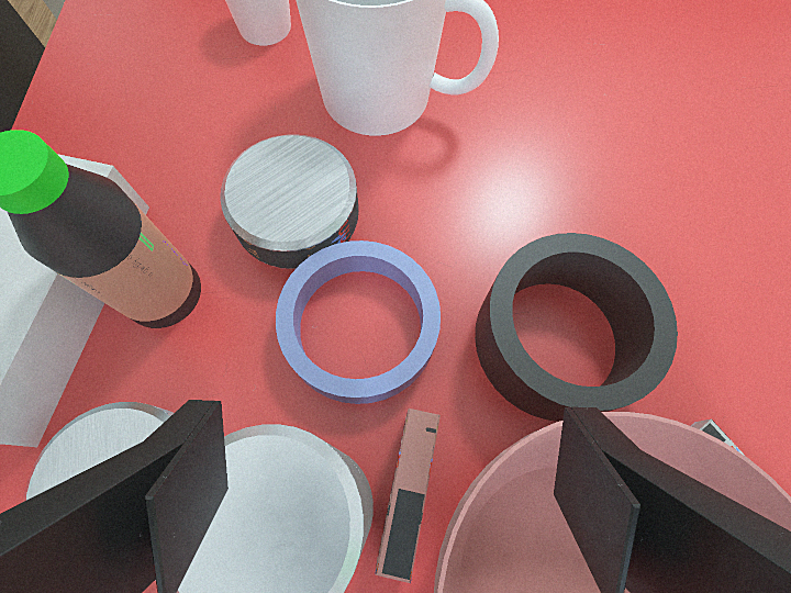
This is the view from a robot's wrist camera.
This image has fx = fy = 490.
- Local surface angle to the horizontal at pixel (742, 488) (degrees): 86
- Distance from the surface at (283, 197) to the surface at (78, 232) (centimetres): 11.8
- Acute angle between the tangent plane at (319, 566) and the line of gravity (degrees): 90
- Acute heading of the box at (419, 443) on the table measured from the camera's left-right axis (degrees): 78
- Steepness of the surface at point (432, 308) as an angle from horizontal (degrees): 0
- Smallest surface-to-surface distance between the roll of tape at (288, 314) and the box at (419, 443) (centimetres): 1.5
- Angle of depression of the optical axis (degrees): 69
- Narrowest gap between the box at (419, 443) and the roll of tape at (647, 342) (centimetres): 4.3
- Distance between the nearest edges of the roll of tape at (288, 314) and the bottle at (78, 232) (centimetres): 5.7
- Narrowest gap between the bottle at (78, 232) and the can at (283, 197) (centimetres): 3.3
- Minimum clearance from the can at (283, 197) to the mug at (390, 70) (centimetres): 3.4
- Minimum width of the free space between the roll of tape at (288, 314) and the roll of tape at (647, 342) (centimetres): 2.4
